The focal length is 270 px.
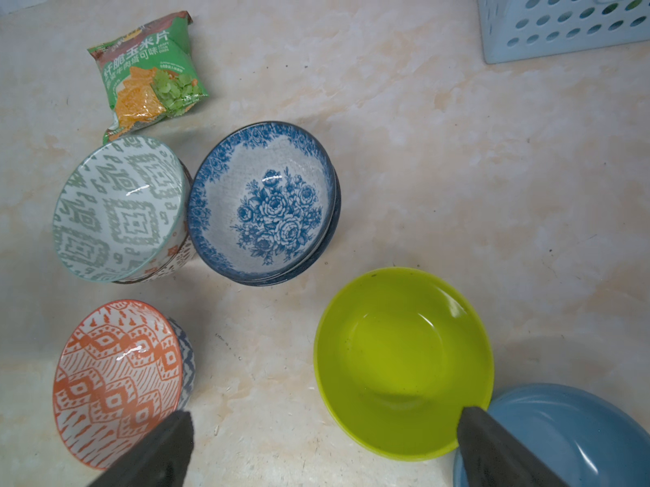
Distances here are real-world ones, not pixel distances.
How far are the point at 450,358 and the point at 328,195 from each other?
14.4 cm

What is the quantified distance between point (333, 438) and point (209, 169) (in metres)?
0.221

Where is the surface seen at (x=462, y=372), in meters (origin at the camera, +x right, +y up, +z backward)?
(0.095, -0.084, -0.187)

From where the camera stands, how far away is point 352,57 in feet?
0.957

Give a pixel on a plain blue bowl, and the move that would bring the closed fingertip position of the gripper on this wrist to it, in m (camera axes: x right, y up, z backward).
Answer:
(575,435), offset (0.168, -0.065, -0.086)

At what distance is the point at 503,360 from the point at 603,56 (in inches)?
10.07

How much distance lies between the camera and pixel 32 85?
1.259 ft

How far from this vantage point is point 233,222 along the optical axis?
0.765 feet

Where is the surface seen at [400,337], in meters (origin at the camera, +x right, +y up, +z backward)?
(0.059, -0.069, -0.214)

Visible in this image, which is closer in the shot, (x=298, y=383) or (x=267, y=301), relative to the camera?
(x=298, y=383)

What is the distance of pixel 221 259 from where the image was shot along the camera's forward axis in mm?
198

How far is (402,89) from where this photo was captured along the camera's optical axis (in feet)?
0.892

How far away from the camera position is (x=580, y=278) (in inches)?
8.21

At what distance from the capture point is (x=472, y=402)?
0.560 feet

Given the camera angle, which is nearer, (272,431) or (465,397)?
(465,397)

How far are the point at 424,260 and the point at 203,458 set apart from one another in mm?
249

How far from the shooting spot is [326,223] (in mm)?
186

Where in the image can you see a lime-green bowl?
(401, 362)

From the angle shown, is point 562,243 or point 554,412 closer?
point 554,412
